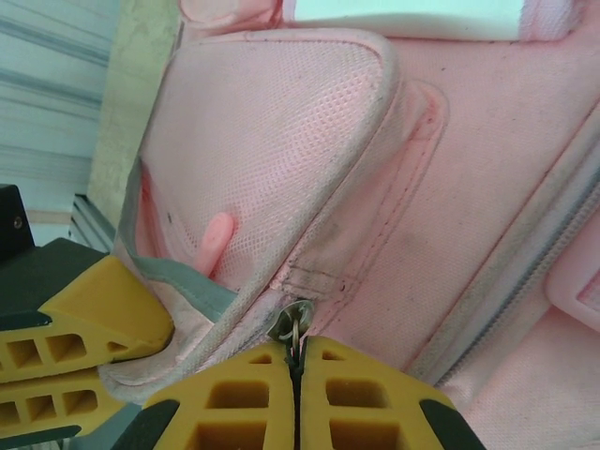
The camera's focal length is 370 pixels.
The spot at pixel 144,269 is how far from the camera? Approximately 0.147m
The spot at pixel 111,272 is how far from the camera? Approximately 0.136m
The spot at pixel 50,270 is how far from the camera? Approximately 0.131m
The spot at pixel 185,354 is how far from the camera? Approximately 0.117m
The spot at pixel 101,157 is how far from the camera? Approximately 0.592m
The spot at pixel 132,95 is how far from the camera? Approximately 0.510m
